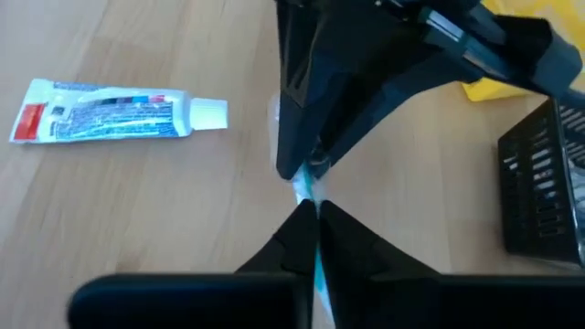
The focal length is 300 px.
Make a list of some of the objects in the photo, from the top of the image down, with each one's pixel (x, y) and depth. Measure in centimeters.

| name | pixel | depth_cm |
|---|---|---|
| white toothpaste tube | [50, 111] | 14.7 |
| black plastic basket | [542, 158] | 18.6 |

